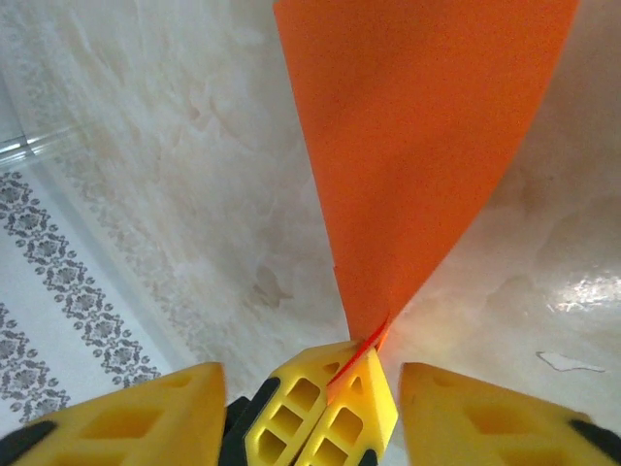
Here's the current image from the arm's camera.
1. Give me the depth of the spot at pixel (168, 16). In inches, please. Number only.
6.6
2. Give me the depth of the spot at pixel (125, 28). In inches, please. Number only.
7.9
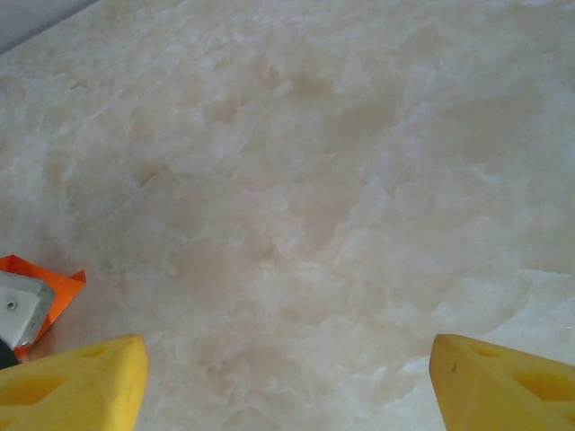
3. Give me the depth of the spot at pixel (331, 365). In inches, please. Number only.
8.5
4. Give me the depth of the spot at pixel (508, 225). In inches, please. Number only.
7.8
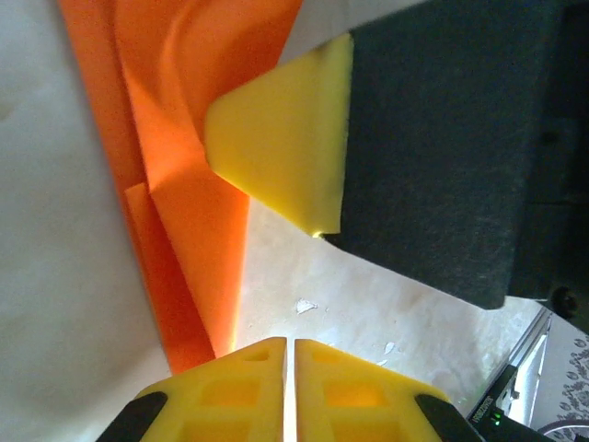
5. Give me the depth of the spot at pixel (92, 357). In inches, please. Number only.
3.4
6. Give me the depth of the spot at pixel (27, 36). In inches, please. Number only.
2.6
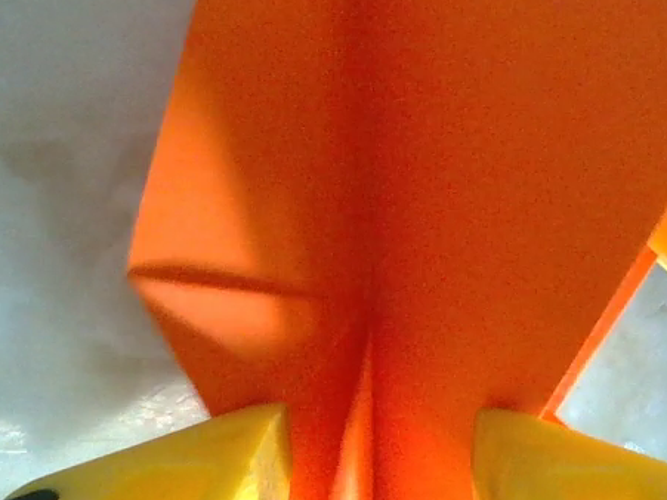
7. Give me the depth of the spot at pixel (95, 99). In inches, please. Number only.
3.6
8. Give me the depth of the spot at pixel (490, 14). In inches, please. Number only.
3.3
